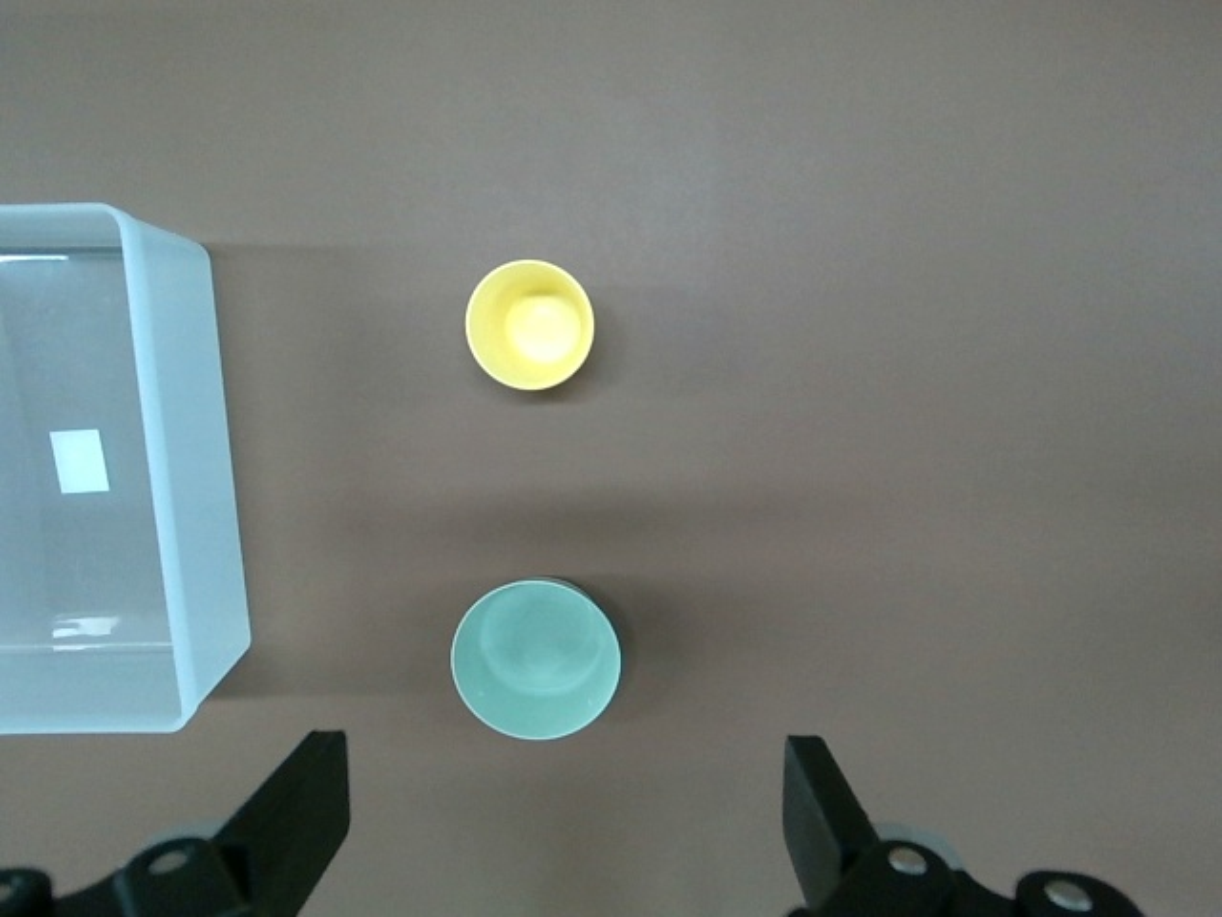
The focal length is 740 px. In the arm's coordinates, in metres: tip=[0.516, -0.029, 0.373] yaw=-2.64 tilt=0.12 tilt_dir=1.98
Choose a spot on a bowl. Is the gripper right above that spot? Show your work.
Bowl: at (537, 648)
Going straight down, the gripper lands at: (608, 445)
Error right in the image: about -0.056 m
Error up in the image: about -0.153 m
Image right, in the arm's axes = (cos(yaw), sin(yaw)) = (cos(-2.64), sin(-2.64)) = (-0.877, -0.481)
Image up, in the arm's axes = (-sin(yaw), cos(yaw)) = (0.481, -0.877)
Move = error right * image right + error up * image up = -0.056 * (-0.877, -0.481) + (-0.153) * (0.481, -0.877) = (-0.024, 0.161) m
New position = tip + move = (0.516, -0.029) + (-0.024, 0.161) = (0.492, 0.132) m
Distance to move = sqrt((-0.024)^2 + 0.161^2) = 0.163 m
Lined up (within 0.02 m)? 0.163 >= 0.02, so no
